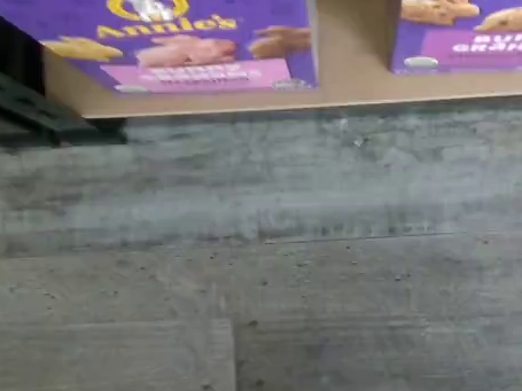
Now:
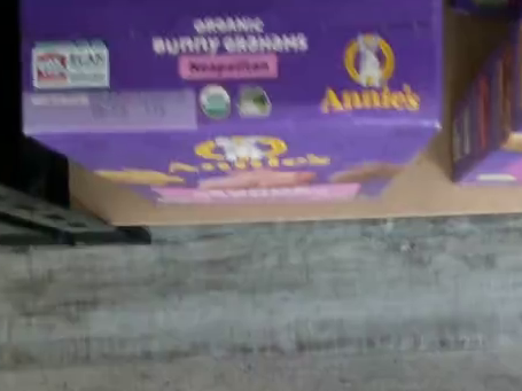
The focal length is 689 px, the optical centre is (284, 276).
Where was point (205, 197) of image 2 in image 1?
[154, 81]
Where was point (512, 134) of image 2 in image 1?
[402, 1]
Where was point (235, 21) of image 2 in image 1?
out of view
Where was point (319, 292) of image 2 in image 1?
[278, 186]
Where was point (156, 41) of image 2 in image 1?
out of view
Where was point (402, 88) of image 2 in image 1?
out of view
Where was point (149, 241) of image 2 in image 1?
[125, 141]
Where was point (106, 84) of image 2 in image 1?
out of view
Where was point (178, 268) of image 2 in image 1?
[151, 165]
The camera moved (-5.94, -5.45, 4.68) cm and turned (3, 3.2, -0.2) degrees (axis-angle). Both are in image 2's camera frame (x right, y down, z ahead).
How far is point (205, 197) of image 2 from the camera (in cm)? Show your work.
Same point in image 1: (154, 81)
Lens distortion: small
With the camera's turn undone = (154, 81) rotated by (-3, -3.2, 0.2) degrees = (116, 117)
Disparity in x = 116 - 205 = -89 px
Pixels from centre = 116 - 284 = -168 px
Depth = (focal length × move right - pixels from centre × move ahead) / disparity = (689 × (-5.94) - (-168) × 4.68) / (-89) = (-4092.66 - (-786.24)) / (-89) = -3306.42 / (-89) = 37.2 cm
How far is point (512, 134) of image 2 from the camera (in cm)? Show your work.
Same point in image 1: (402, 1)
Lens distortion: small
With the camera's turn undone = (402, 1) rotated by (-3, -3.2, 0.2) degrees = (362, 44)
Disparity in x = 362 - 512 = -150 px
Pixels from centre = 362 - 284 = 78 px
Depth = (focal length × move right - pixels from centre × move ahead) / disparity = (689 × (-5.94) - 78 × 4.68) / (-150) = (-4092.66 - 365.04) / (-150) = -4457.7 / (-150) = 29.7 cm
